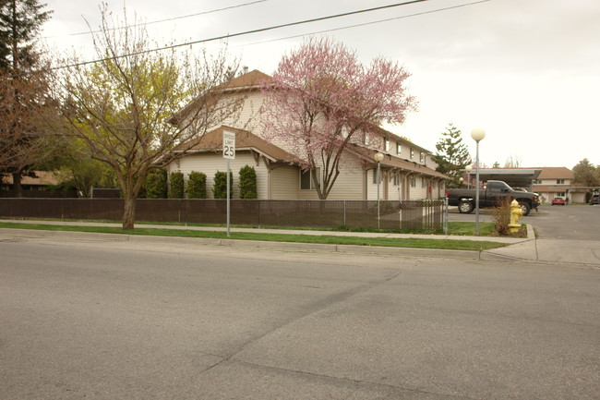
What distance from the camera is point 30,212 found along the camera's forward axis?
2256 cm

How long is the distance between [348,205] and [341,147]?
212 inches

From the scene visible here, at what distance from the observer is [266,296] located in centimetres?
615

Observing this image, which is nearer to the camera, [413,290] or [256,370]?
[256,370]

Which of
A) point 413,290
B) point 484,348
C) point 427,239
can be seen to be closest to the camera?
point 484,348

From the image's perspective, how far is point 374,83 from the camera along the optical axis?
19688 mm

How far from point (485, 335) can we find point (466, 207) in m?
22.0

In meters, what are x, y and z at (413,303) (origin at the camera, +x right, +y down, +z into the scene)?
(1.56, 1.43, 5.80)

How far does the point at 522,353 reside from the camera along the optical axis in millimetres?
4008

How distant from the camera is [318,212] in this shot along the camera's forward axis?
16.0m

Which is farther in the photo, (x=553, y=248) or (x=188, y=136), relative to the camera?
(x=188, y=136)

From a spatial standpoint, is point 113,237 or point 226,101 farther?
point 226,101

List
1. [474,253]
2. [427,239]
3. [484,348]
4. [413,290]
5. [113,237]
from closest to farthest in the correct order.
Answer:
[484,348], [413,290], [474,253], [427,239], [113,237]

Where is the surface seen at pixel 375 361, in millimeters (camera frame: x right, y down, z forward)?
(681, 1463, 3811)

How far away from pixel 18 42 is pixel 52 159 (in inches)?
343

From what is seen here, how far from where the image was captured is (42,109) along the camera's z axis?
15.0m

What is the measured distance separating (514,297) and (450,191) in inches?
798

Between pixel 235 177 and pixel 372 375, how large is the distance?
1883 cm

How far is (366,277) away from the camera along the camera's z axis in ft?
25.3

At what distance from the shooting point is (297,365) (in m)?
3.74

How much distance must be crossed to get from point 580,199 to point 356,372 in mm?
90710

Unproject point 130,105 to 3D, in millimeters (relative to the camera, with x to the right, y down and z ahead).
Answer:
(-6408, -3562, 15914)

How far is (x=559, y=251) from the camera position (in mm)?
10430
